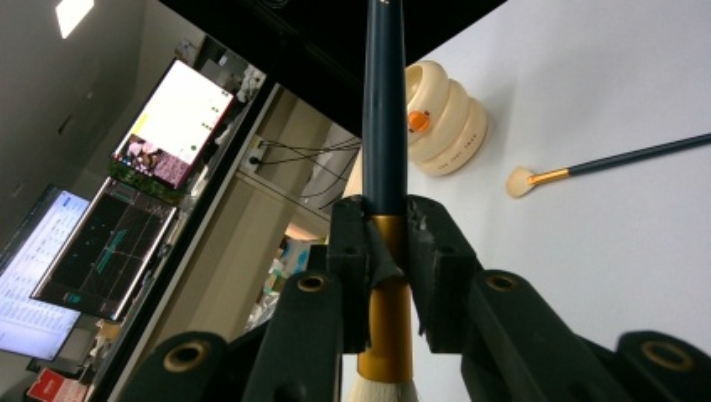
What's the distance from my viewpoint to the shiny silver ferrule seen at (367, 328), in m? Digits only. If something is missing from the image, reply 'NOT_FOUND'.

NOT_FOUND

what depth is the point at (124, 34) at
(Unit: m) Digits only.

2.94

closer one? the point at (42, 129) / the point at (463, 104)

point at (463, 104)

What depth does the camera see the gold ferrule seen at (386, 309) at, in m? Digits only. If something is missing from the image, reply 'NOT_FOUND'.

0.08

